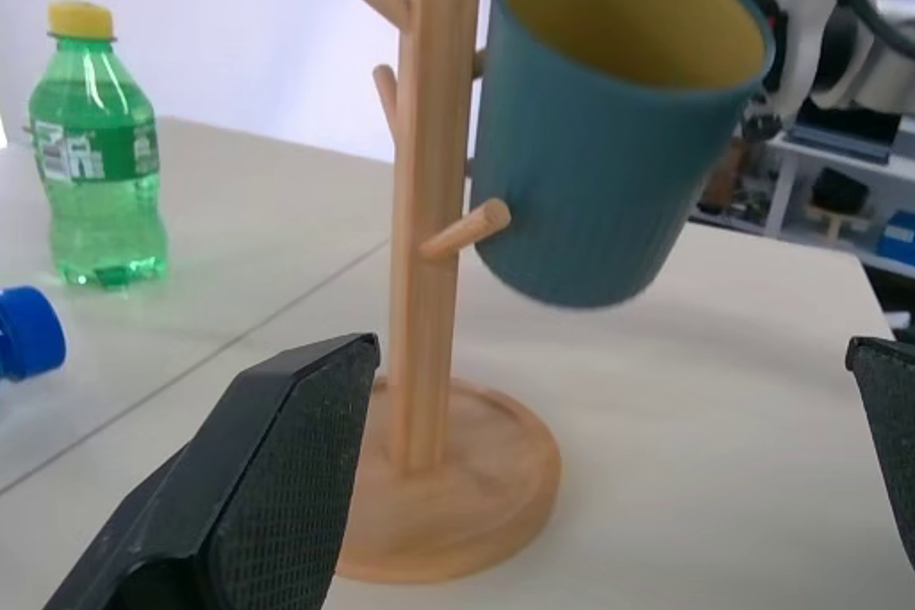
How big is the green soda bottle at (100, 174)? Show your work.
Real size ≈ 16.7 cm
Edges: (67, 0), (122, 285)
Size in the image = √((122 - 67)² + (285 - 0)²) = 290 px
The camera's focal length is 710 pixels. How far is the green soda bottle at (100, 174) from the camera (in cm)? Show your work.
Depth = focal length × real size / size in the image = 710 × 16.7 / 290 = 40.9 cm
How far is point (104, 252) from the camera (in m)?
0.429
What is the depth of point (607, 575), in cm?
27.9
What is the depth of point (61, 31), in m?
0.382
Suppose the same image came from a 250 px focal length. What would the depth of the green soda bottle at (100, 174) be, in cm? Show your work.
Depth = focal length × real size / size in the image = 250 × 16.7 / 290 = 14.4 cm
